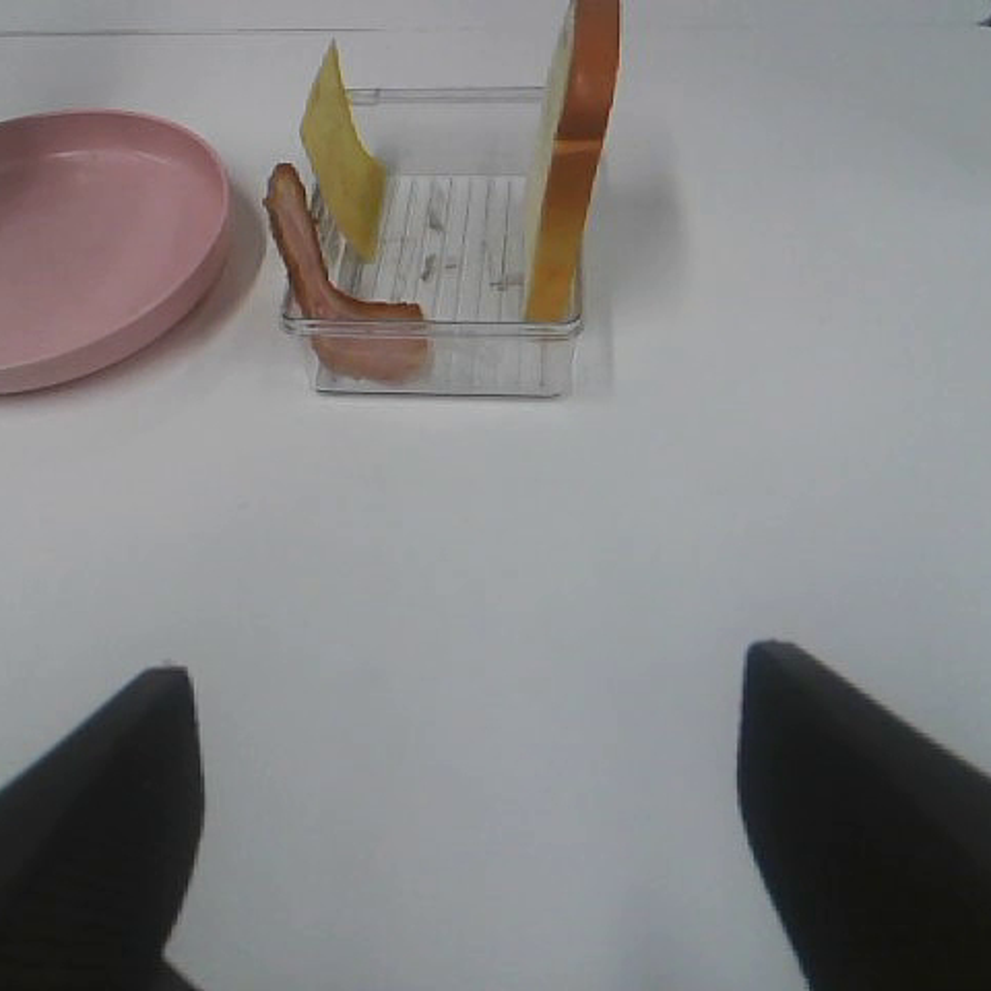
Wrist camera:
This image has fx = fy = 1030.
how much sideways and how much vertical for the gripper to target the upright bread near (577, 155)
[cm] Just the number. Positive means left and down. (-5.4, -4.2)
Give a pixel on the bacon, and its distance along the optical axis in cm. (318, 281), 46.2 centimeters
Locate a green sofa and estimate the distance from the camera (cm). not in frame
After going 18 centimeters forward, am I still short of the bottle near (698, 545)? can't see any bottle
